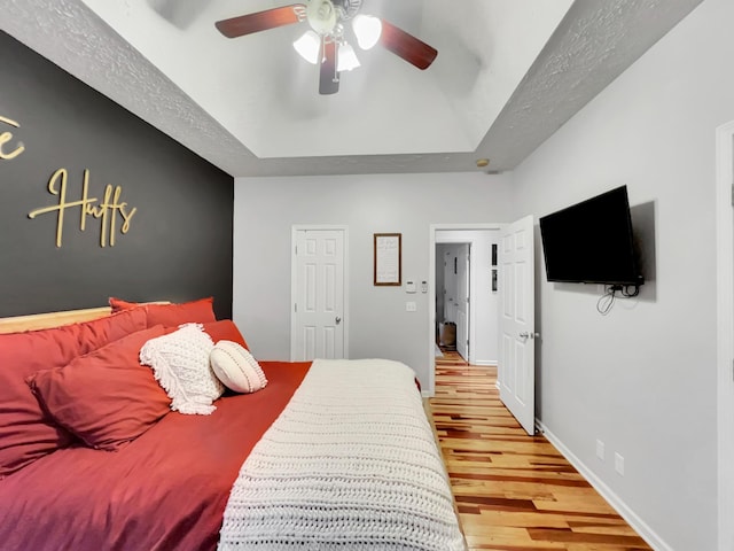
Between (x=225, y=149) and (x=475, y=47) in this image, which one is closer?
(x=475, y=47)

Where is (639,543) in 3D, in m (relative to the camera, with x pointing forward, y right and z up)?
(1.59, 1.43, -1.41)

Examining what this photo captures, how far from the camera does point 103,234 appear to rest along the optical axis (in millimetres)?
1981

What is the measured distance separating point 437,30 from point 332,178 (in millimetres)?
1761

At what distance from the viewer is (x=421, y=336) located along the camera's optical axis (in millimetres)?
3436

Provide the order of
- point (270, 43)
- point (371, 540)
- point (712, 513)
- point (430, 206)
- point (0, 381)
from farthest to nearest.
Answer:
point (430, 206) > point (270, 43) > point (712, 513) > point (0, 381) > point (371, 540)

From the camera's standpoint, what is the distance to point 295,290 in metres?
3.55

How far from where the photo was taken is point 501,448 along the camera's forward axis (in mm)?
2422

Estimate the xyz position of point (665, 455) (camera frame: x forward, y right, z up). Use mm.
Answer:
(1510, 1486, -893)

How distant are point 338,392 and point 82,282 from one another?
1.71 m

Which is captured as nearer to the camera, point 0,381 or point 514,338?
point 0,381

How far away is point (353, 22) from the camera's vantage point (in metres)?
1.44

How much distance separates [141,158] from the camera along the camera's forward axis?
7.39 feet

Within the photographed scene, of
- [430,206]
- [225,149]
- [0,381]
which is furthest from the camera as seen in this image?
[430,206]

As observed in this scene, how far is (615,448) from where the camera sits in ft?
6.07

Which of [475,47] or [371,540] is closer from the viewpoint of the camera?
[371,540]

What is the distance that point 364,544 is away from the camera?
87 cm

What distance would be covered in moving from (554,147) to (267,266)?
10.1 ft

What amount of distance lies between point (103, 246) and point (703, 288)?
3275 mm

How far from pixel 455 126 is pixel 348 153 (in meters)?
1.00

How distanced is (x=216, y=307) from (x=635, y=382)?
349 centimetres

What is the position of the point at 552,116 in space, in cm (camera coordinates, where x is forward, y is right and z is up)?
(224, 137, 117)

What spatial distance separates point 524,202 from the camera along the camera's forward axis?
10.1ft
